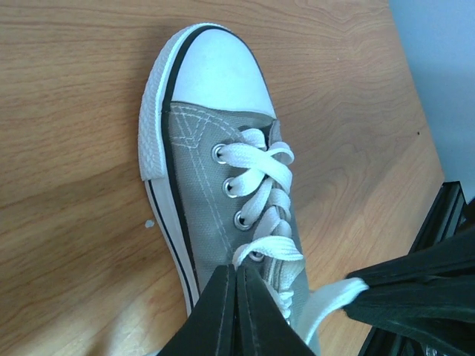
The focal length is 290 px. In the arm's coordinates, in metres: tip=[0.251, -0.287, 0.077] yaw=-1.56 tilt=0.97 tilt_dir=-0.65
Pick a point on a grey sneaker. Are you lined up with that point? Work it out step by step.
Grey sneaker: at (215, 157)
Spot straight below the gripper: (146, 276)
Error right in the image ≈ 0.009 m
Error up in the image ≈ 0.052 m
Image right, in the arm's axes = (cos(yaw), sin(yaw)) = (cos(-1.56), sin(-1.56)) = (0.011, -1.000)
Image up, in the arm's axes = (-sin(yaw), cos(yaw)) = (1.000, 0.011)
Move = error right × image right + error up × image up = 0.009 × (0.011, -1.000) + 0.052 × (1.000, 0.011) = (0.052, -0.008) m
Target = tip + move = (0.251, -0.287) + (0.052, -0.008) = (0.303, -0.295) m
Distance to move = √(0.052² + (-0.008)²) = 0.053 m
Lined up (within 0.02 m)? 0.053 ≥ 0.02, so no
